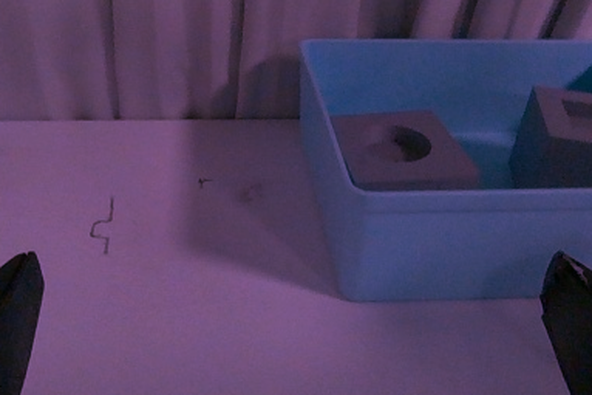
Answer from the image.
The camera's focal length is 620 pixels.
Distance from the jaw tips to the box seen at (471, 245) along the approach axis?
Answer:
9.2 in.
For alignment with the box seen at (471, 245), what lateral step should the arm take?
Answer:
Right 6.1 in.
